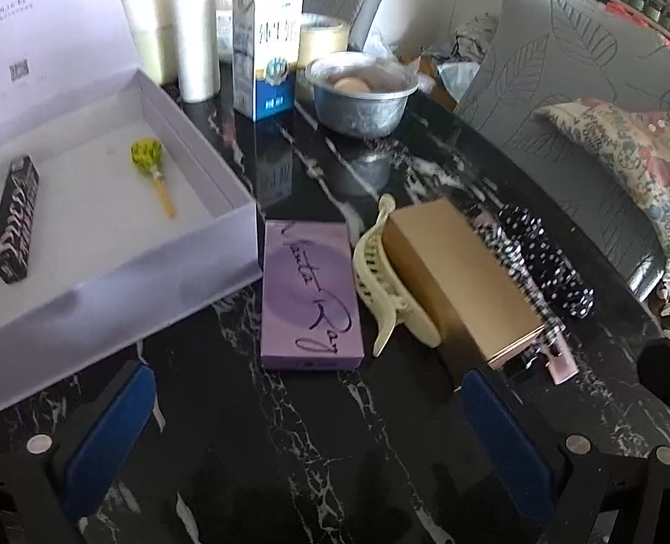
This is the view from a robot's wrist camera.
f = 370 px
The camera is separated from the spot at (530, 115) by 17.5 inches.
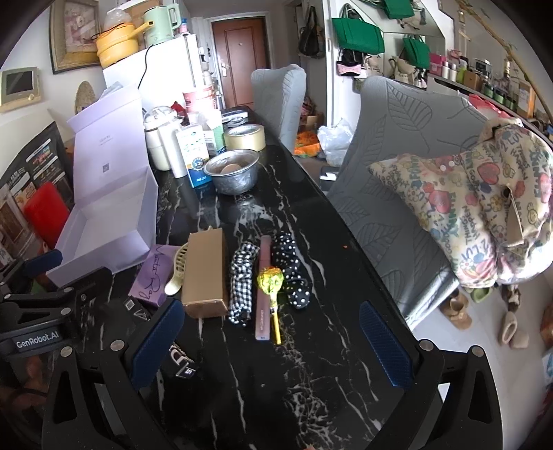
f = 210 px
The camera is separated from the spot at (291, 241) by 9.8 inches.
